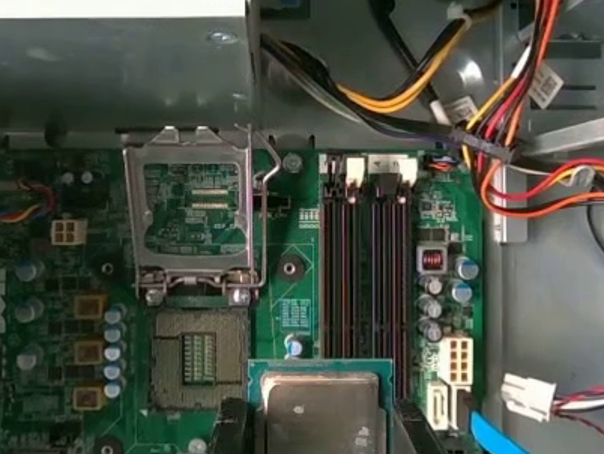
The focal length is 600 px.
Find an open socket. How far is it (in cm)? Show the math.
Pixel: (194, 358)
Endpoints: (197, 409), (201, 308)
Apparent size = √((201 − 197)² + (409 − 308)²) = 101 px
True size ≈ 4.1 cm
Depth = focal length × true size / apparent size = 600 × 4.1 / 101 = 24.4 cm
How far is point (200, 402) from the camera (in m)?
0.240
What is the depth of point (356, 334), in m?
0.239
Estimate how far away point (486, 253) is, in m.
0.253
